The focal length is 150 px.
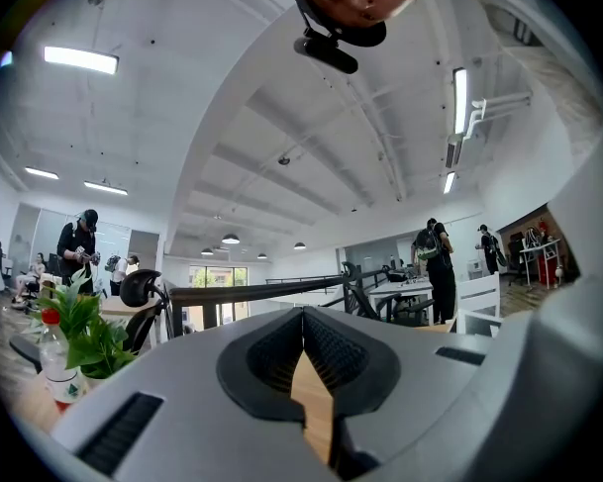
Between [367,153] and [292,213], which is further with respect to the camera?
[292,213]

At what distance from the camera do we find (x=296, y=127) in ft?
7.902

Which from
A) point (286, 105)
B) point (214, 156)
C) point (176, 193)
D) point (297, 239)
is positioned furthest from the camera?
point (297, 239)

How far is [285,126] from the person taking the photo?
2.286 metres

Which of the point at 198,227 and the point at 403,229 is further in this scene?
the point at 198,227

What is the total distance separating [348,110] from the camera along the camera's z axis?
70.31 inches

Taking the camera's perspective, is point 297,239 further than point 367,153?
Yes

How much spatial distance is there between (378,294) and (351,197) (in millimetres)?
4352

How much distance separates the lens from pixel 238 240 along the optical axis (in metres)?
4.291

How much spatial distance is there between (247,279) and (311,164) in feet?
20.784

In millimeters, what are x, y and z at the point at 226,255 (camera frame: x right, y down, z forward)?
(-3856, 778, 7203)

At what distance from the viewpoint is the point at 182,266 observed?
5865 millimetres

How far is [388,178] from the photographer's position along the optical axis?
3609mm

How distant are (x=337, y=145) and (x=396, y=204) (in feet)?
11.899

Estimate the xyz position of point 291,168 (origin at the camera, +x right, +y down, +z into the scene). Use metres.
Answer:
(-0.266, -1.923, 3.721)

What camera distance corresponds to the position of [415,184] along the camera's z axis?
4033 mm

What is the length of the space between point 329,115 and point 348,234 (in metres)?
4.678

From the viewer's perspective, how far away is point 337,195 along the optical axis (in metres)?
5.191

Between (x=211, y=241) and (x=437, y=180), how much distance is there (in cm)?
972.0

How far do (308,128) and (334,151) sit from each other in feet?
2.905

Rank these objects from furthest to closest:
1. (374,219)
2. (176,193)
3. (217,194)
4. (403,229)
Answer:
1. (374,219)
2. (403,229)
3. (217,194)
4. (176,193)

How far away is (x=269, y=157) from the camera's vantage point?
10.639 ft

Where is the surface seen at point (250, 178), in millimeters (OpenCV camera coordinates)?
(-1426, -1720, 3823)
